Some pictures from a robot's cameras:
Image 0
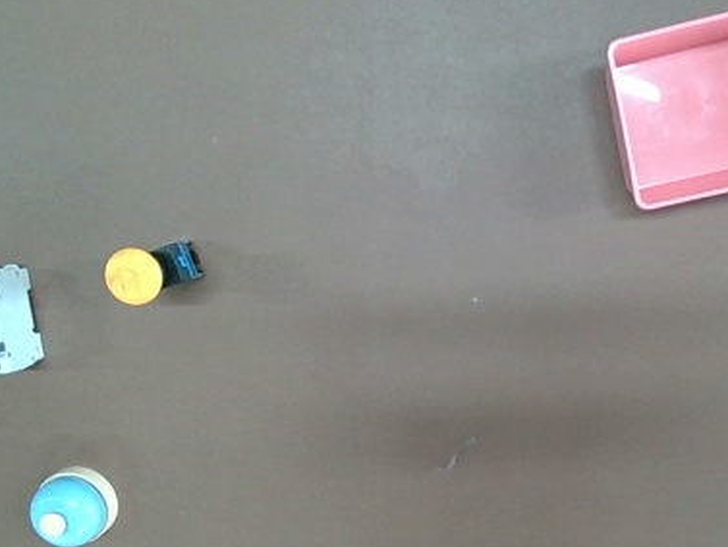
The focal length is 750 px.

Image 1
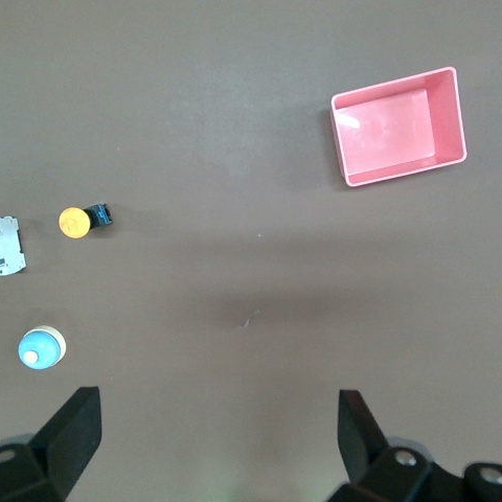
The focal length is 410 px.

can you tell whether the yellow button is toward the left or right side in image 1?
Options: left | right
left
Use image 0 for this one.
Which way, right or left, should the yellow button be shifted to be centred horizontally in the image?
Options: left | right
right
